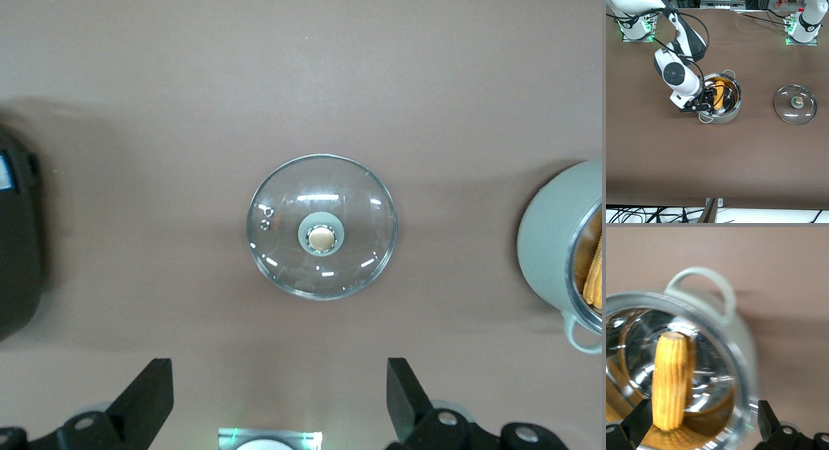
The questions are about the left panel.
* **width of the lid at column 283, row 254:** 24 cm.
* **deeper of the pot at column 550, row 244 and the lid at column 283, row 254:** The lid.
